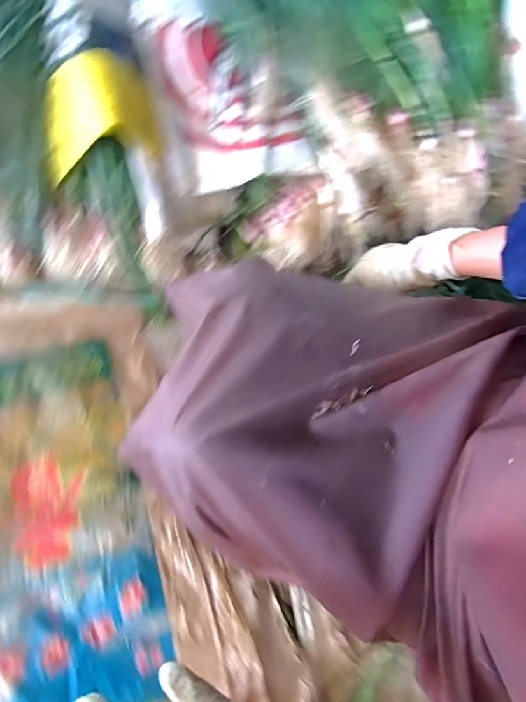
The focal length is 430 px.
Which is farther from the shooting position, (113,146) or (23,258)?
(23,258)

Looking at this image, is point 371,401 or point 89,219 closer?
point 371,401

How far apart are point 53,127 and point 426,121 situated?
53.2 cm

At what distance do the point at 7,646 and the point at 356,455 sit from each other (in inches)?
24.40

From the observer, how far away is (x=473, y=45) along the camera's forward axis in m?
0.60

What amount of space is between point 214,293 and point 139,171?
1.182ft

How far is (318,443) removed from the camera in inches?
14.75

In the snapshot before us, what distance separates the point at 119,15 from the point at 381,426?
0.72m

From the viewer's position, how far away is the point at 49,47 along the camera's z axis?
621 millimetres

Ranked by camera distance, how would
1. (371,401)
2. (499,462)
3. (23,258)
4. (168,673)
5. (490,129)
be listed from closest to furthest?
(499,462)
(168,673)
(371,401)
(490,129)
(23,258)

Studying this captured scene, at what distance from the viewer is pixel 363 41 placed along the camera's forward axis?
62.4 centimetres

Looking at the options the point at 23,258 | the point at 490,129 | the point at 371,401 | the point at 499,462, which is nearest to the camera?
the point at 499,462

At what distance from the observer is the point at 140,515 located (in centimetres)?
70.1

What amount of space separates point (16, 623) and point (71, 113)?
741mm

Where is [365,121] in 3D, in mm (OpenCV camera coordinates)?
(144, -323, 604)

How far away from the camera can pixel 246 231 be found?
729mm

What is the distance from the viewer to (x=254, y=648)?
63.7 centimetres

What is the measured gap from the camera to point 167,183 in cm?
64.1

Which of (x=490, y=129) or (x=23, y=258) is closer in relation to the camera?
(x=490, y=129)

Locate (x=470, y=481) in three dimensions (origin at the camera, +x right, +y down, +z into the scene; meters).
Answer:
(0.133, 0.084, 0.276)

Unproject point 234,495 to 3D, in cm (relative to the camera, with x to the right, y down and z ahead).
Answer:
(-2.4, 12.0, 35.7)

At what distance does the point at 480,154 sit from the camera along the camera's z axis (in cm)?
60.8

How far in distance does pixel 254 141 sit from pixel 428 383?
18.54 inches
